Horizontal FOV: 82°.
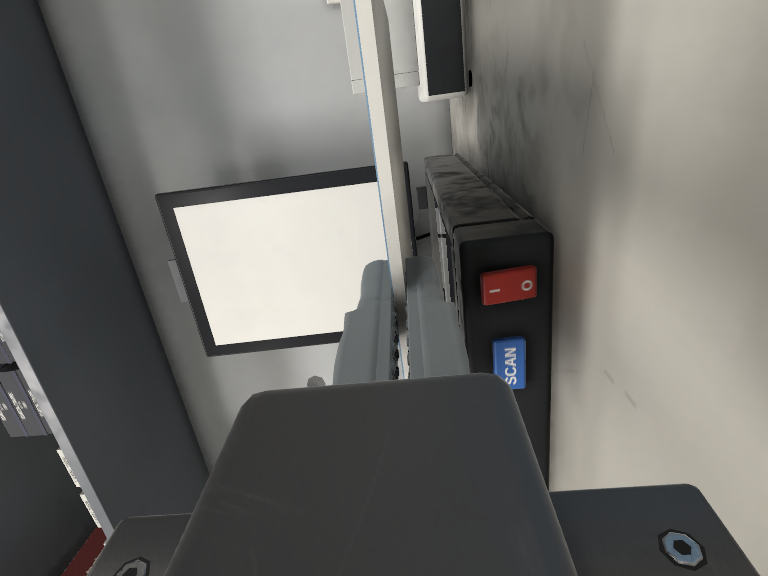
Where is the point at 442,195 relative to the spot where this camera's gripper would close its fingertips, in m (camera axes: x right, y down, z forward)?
(0.040, -0.070, 0.185)

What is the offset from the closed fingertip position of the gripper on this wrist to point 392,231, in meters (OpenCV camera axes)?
(-0.004, -0.013, -0.038)

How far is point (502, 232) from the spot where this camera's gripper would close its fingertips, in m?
0.09

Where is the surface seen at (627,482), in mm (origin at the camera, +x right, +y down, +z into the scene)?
(95, 76, 172)

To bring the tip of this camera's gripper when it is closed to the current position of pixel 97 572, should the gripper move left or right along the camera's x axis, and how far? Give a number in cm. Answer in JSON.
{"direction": "left", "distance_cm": 4.4}

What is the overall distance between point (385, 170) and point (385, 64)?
0.07 m

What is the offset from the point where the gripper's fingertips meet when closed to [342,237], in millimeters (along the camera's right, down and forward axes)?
(-67, -70, 471)

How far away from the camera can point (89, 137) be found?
0.71 m

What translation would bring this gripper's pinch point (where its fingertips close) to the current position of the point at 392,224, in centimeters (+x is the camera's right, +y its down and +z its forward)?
(-0.4, -1.5, -3.9)

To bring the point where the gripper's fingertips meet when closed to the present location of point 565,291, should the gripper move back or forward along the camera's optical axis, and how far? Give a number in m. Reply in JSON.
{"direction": "forward", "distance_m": 0.054}

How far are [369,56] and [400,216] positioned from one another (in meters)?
0.07

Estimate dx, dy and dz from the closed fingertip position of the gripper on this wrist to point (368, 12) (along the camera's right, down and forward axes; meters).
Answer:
(-0.010, -0.062, -0.063)

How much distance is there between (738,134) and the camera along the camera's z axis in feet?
0.32

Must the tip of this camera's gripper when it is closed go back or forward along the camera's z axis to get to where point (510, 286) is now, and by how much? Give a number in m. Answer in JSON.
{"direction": "forward", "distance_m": 0.063}

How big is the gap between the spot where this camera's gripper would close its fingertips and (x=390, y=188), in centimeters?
5.0

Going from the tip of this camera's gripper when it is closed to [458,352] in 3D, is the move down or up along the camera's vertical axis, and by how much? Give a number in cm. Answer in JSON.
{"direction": "down", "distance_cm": 1.9}

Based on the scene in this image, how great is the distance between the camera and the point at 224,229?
63.6 centimetres

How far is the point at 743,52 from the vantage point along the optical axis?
0.09 m

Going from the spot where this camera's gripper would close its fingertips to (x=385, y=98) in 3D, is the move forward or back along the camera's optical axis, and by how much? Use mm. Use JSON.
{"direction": "back", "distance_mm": 35}

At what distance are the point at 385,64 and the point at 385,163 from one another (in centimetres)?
6.7
